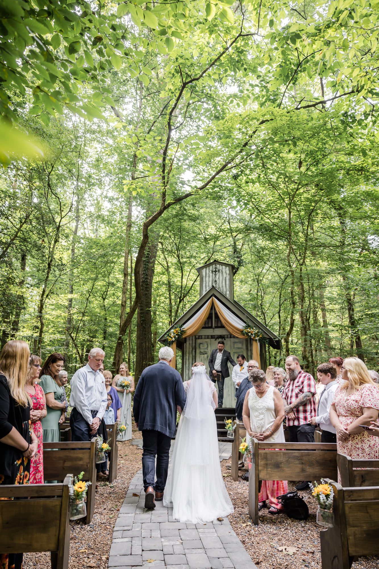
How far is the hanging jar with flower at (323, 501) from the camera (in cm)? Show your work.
Edges: (321, 478), (331, 527)
Physical span ~ 38.2 cm
Apparent span = sqrt((331 - 321)**2 + (527 - 478)**2) = 50 px
Focal length ~ 350 px
Depth = focal length * physical span / apparent span = 350 * 38.2 / 50 = 267.4 cm
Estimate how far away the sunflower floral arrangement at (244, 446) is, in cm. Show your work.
Edges: (245, 438), (245, 454)
Physical span ~ 23.8 cm
Apparent span = 454 - 438 = 16 px
Depth = focal length * physical span / apparent span = 350 * 23.8 / 16 = 520.6 cm
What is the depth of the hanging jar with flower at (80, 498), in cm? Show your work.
Edges: (82, 471), (75, 520)
Physical span ~ 38.0 cm
Apparent span = sqrt((82 - 75)**2 + (520 - 471)**2) = 49 px
Depth = focal length * physical span / apparent span = 350 * 38.0 / 49 = 271.4 cm
